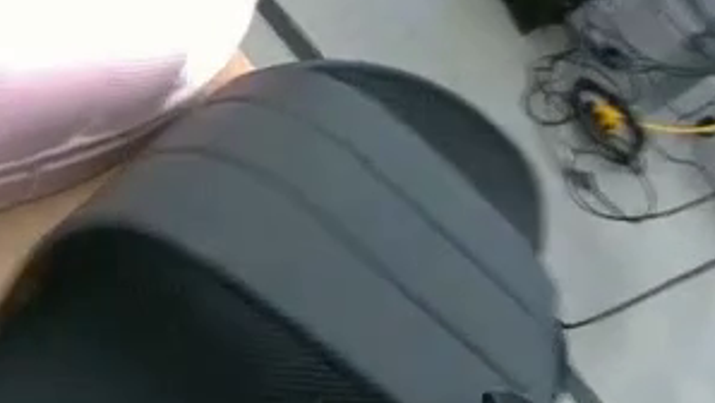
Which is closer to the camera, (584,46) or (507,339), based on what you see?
(507,339)

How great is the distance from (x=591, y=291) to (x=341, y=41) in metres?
0.84

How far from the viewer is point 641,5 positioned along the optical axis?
2371 mm

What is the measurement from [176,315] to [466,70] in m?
1.97

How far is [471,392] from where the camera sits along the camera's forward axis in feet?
0.40

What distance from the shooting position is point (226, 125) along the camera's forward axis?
0.443ft

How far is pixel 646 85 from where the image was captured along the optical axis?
8.047ft

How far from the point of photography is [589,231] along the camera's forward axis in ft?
6.55

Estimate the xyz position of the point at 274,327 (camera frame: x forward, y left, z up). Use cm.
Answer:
(11.2, 1.2, -1.8)

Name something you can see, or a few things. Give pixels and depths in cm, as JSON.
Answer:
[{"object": "black slide", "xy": [272, 313], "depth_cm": 11.1}]

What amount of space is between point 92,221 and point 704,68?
99.69 inches

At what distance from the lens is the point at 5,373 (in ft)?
0.38

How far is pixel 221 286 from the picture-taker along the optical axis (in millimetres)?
111

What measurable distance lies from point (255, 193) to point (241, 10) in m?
0.07

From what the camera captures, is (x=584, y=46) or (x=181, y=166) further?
(x=584, y=46)

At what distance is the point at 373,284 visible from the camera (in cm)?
12.4

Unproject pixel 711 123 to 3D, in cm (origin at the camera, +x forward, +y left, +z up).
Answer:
(250.7, -110.2, 23.7)
